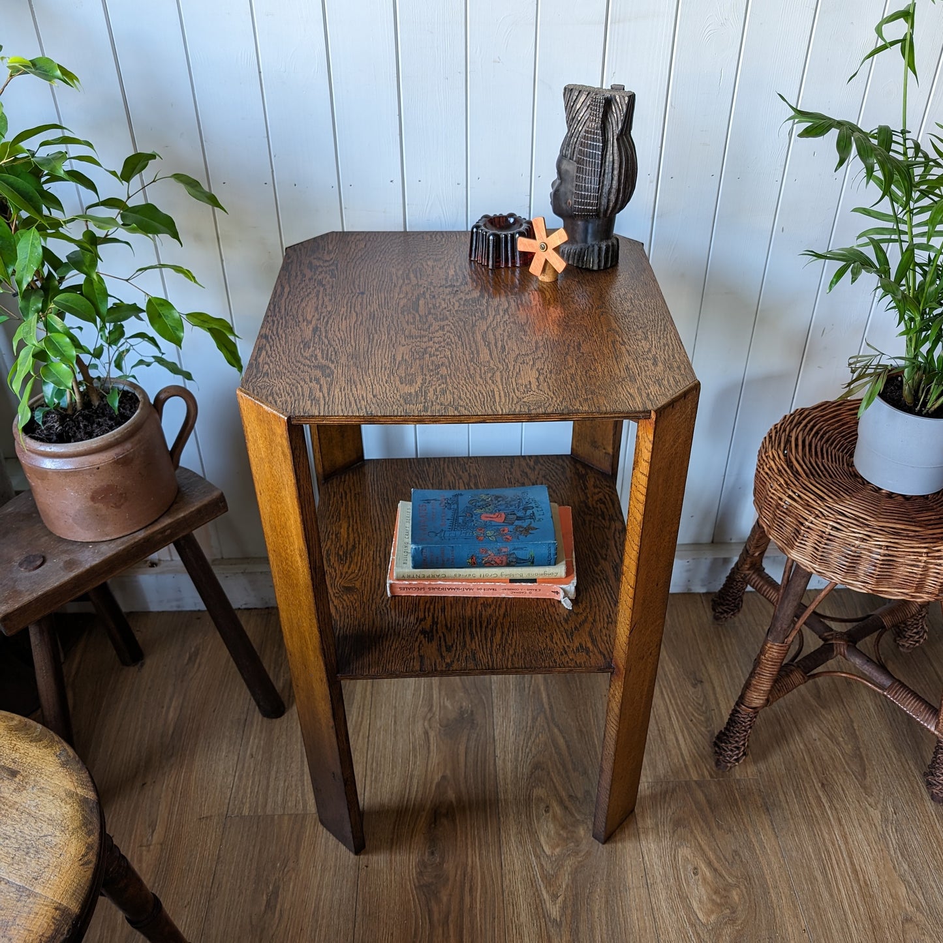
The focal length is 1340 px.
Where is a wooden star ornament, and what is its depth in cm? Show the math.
Position in the image: (543, 251)
Opposite edges: (537, 216), (549, 281)
Apparent span = √((549 − 537)² + (281 − 216)²) = 66 px
Physical span ≈ 6.5 cm
Depth = focal length × physical span / apparent span = 1340 × 6.5 / 66 = 132.0 cm
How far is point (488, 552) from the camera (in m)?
1.399
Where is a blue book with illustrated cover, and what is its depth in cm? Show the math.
Position in the image: (483, 528)
Opposite edges: (414, 528), (551, 528)
Apparent span = 551 − 414 = 137 px
Physical span ≈ 14.6 cm
Depth = focal length × physical span / apparent span = 1340 × 14.6 / 137 = 142.8 cm
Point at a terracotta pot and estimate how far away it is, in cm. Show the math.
Position in the image: (108, 473)
Opposite edges: (38, 508), (194, 423)
Apparent span = √((194 − 38)² + (508 − 423)²) = 178 px
Physical span ≈ 18.3 cm
Depth = focal length × physical span / apparent span = 1340 × 18.3 / 178 = 137.8 cm
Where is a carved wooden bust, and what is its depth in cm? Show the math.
Position in the image: (594, 171)
Opposite edges: (586, 268), (602, 89)
Apparent span = √((602 − 586)² + (268 − 89)²) = 180 px
Physical span ≈ 17.4 cm
Depth = focal length × physical span / apparent span = 1340 × 17.4 / 180 = 129.5 cm
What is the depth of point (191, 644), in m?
1.741
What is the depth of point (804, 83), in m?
1.410
